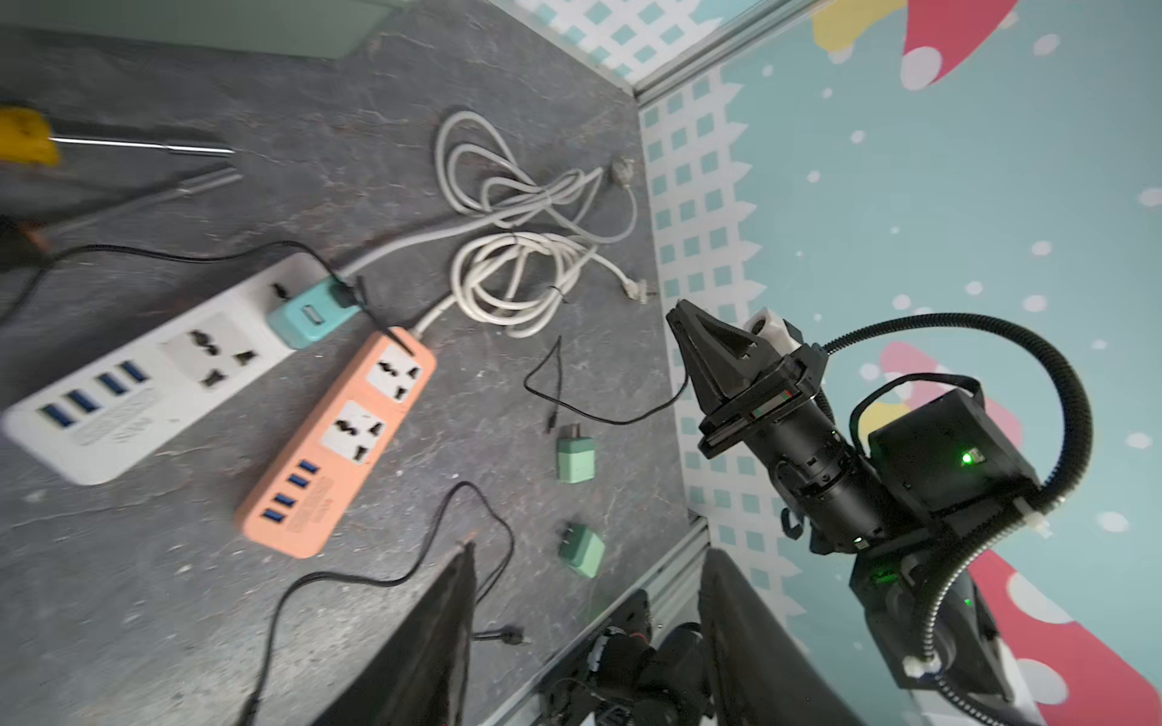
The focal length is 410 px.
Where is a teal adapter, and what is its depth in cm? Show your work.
Pixel: (308, 319)
Opposite edges: (279, 336), (352, 291)
Size in the image = sqrt((352 - 279)**2 + (336 - 291)**2) = 86 px
Actual size ~ 5.1 cm
Depth = focal length * actual size / size in the image = 410 * 5.1 / 86 = 24.3 cm
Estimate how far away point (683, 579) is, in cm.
65.8
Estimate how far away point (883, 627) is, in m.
0.261
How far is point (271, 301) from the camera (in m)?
0.263
